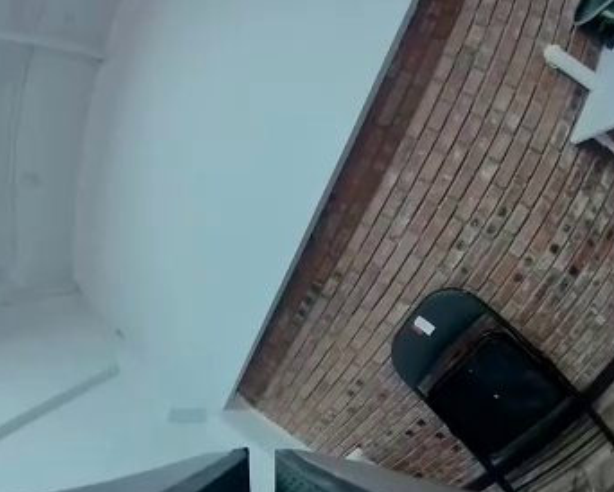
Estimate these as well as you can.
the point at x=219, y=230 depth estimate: 114 centimeters
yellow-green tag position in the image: Yellow-green tag not found
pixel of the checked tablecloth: No checked tablecloth in view
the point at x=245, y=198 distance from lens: 108 centimeters
